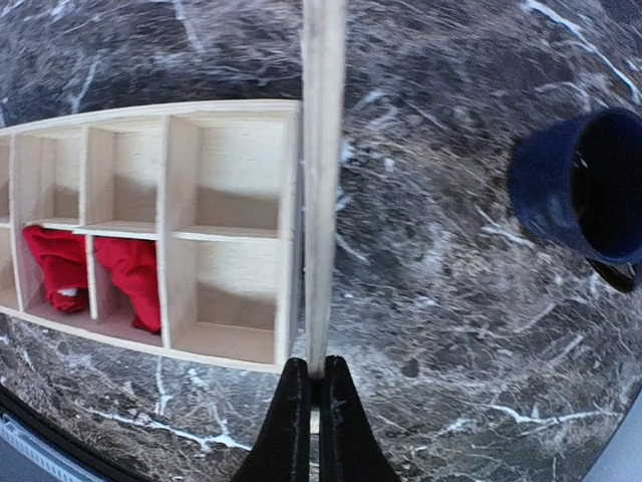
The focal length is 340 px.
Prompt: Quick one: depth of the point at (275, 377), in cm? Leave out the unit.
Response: 25.7

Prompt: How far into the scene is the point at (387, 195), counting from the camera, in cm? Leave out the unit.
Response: 23.0

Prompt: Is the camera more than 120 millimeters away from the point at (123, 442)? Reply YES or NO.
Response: YES

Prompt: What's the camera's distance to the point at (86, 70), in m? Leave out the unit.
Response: 0.232

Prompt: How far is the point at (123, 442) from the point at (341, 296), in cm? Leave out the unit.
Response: 28.7

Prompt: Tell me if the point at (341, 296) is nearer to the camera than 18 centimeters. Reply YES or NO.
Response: NO

